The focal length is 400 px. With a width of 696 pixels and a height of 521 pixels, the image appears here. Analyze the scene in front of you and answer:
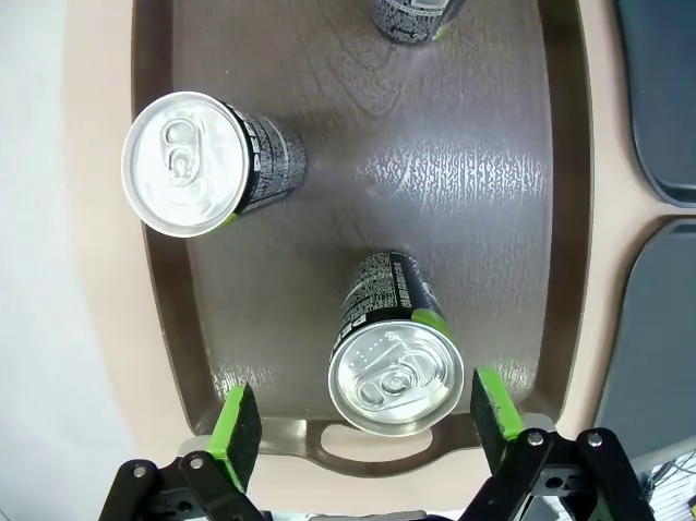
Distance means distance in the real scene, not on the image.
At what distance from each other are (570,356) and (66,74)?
1.436 ft

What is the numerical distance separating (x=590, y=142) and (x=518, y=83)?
0.059 meters

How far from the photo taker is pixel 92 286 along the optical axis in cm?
27.6

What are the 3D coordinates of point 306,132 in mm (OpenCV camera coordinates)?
(-26, -80, 238)

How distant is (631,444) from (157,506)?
416mm

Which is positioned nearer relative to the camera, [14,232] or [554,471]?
[554,471]

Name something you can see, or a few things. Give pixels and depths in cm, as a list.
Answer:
- brown tray (544, 162): 23.4 cm

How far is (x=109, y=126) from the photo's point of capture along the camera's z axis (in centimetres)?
24.1

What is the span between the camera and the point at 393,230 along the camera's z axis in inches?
9.87

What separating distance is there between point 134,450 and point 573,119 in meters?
0.468

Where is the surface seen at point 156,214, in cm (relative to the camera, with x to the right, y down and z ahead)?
(-7.0, -1.7, 13.4)

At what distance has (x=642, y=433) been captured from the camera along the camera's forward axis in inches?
11.42

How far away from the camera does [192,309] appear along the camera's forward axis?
0.271 m

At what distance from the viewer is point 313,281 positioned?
26.2 cm

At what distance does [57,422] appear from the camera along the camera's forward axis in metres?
0.333

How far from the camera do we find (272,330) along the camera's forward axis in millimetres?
273

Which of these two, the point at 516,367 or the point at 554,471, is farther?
the point at 516,367

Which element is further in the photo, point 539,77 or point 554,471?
point 539,77
